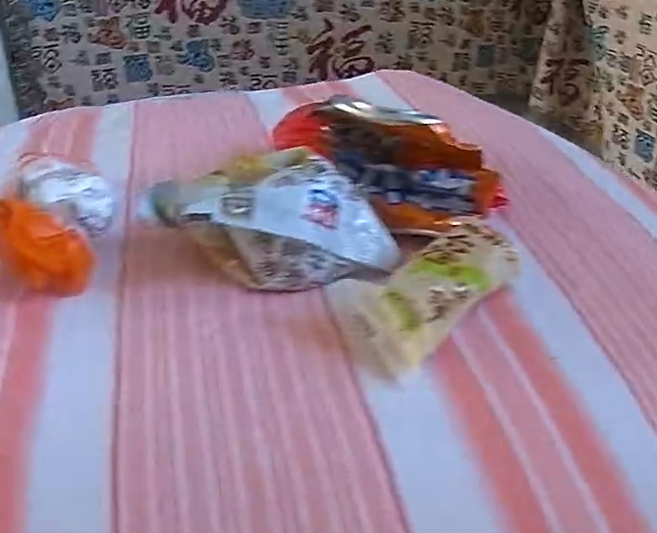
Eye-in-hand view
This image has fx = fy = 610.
Check: pixel (540, 531) nearer than 10 centimetres to camera?
no
How far is pixel (572, 181) from me, looking through this camera? I need it in cm.
33.6
What's the depth of pixel (544, 77) in this frame? I need it in cm.
104.0
